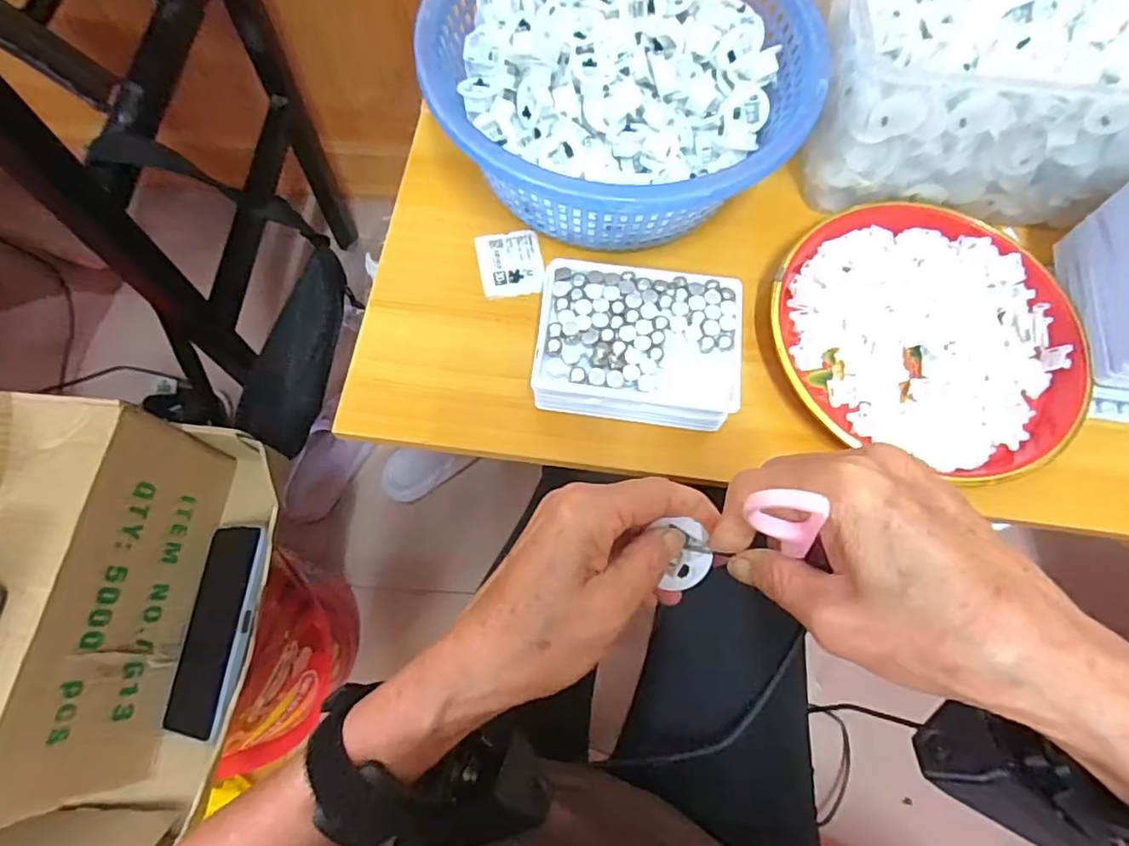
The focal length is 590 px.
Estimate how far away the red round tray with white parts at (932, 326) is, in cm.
43.4
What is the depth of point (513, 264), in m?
0.46
